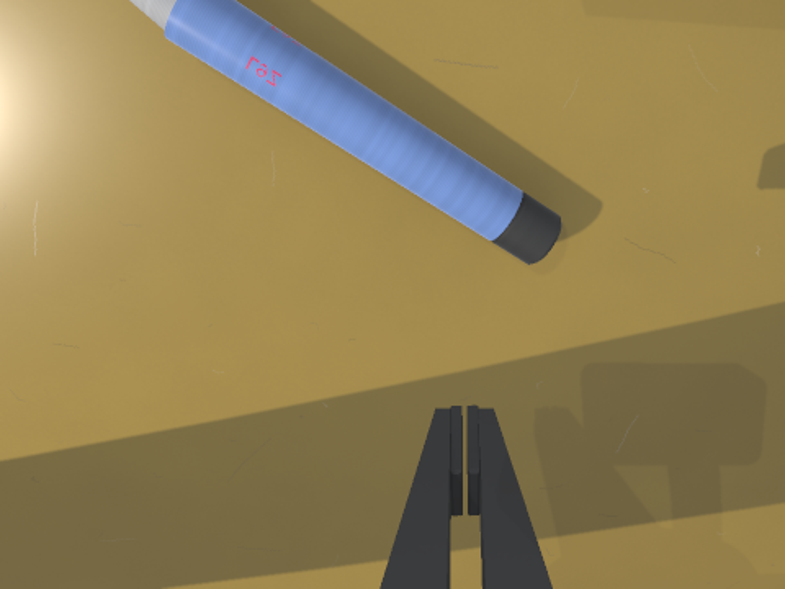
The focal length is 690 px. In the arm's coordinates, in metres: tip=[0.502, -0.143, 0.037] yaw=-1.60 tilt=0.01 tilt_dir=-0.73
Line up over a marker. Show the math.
Marker: pixel (357, 120)
Spot straight below the gripper: (461, 238)
Error right in the image ~ -0.022 m
Error up in the image ~ 0.034 m
Image right, in the arm's axes = (cos(yaw), sin(yaw)) = (cos(-1.60), sin(-1.60)) = (-0.029, -1.000)
Image up, in the arm's axes = (-sin(yaw), cos(yaw)) = (1.000, -0.029)
Move = error right * image right + error up * image up = -0.022 * (-0.029, -1.000) + 0.034 * (1.000, -0.029) = (0.035, 0.021) m
Goal = tip + move = (0.502, -0.143) + (0.035, 0.021) = (0.537, -0.122) m
Length of the move = sqrt(0.035**2 + 0.021**2) = 0.041 m
Lined up already (within 0.02 m)? 0.041 >= 0.02, so no
